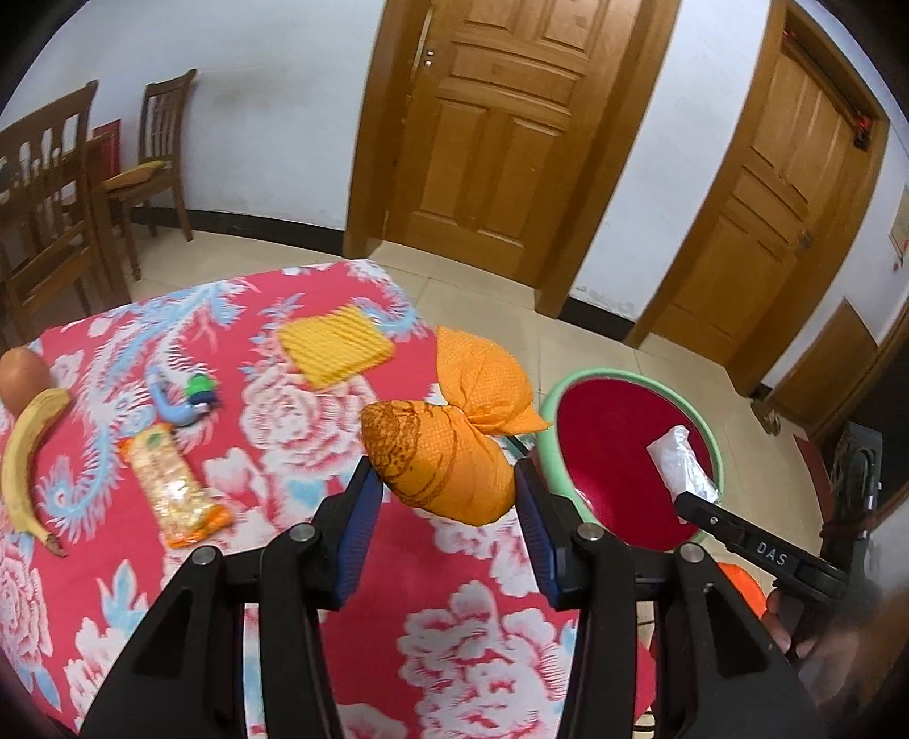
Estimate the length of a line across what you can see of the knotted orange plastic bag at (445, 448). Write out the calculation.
Physical span ≈ 6.6 cm
Edge pixels: (399, 498), (521, 368)
Apparent span = √((521 - 399)² + (498 - 368)²) = 178 px
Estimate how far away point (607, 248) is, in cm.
119.9
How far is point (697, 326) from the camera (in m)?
1.521
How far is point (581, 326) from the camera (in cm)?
145.8
